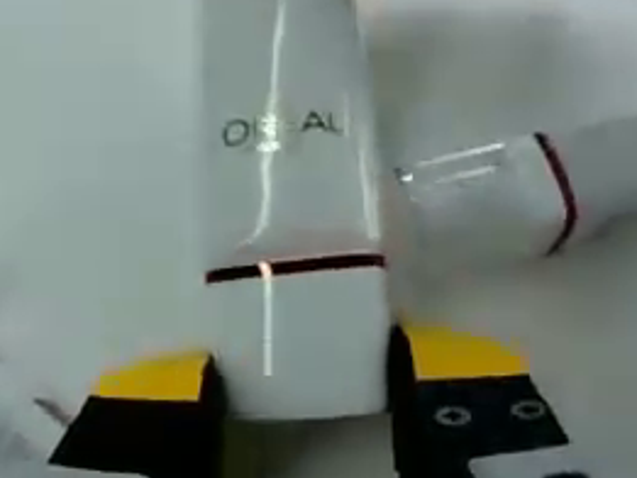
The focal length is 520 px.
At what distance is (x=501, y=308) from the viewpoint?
13.6 cm

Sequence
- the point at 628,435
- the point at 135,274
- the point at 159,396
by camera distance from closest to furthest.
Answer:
1. the point at 159,396
2. the point at 628,435
3. the point at 135,274

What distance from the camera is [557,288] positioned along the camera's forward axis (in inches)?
5.36

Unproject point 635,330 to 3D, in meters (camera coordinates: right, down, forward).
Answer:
(0.089, 0.032, 0.128)

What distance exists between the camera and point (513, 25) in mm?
181

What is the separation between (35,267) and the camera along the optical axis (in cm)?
14.8

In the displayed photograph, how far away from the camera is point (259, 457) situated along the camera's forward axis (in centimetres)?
12.3

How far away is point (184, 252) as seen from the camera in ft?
0.489

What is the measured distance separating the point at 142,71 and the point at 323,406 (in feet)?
0.466

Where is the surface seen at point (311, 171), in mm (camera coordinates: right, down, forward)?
(-2, -15, 114)

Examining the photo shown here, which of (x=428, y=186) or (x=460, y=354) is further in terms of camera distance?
(x=428, y=186)

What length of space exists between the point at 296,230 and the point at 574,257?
84 millimetres

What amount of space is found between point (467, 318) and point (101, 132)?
13.5cm

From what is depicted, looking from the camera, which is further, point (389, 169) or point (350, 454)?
point (389, 169)

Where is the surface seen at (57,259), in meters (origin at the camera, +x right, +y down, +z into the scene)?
(-0.081, 0.010, 0.149)

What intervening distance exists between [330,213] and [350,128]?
0.021m

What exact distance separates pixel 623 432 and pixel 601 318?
34 mm

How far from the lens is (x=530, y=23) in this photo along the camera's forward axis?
0.182m

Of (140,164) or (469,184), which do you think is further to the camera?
(140,164)

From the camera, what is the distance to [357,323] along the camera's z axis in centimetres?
10.8

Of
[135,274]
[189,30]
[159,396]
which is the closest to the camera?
[159,396]

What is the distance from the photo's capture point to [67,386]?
0.131 m

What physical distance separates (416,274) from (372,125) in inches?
1.75
